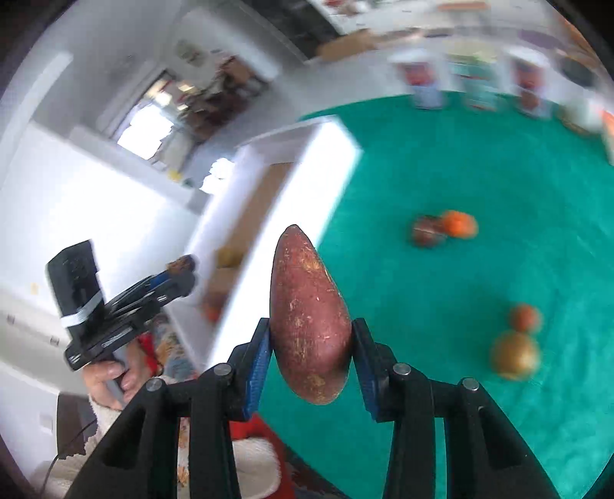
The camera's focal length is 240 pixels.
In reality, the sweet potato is 0.03 meters wide.
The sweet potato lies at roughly 0.10 meters from the camera.
